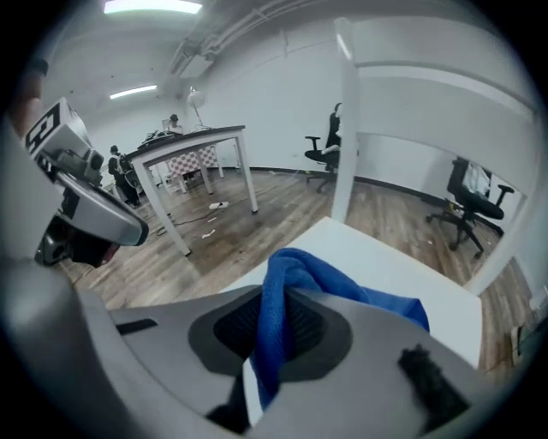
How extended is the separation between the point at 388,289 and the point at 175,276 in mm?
1044

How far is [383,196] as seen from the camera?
129.0 centimetres

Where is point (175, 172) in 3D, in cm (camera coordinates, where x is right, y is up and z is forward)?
(-184.1, 88.1, 194.3)

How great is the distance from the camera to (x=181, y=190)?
2416 millimetres

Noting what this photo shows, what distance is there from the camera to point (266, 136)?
2.211 meters

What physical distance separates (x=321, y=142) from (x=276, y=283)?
2193 mm

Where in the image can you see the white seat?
(402, 274)

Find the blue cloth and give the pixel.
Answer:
(273,309)

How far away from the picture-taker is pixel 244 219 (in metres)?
1.164

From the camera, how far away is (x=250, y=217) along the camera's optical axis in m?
1.192

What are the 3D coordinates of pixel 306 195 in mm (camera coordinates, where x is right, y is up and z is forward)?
(354, 298, 1462)

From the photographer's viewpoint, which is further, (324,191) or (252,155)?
(252,155)

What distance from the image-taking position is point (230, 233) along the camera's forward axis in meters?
1.015

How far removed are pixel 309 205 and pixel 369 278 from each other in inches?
44.56

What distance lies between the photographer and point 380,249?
20.3 centimetres

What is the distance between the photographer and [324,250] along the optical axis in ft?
0.733

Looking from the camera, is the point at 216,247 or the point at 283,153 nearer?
the point at 216,247

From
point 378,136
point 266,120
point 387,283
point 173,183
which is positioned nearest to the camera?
point 387,283

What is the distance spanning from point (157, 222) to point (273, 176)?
1950mm
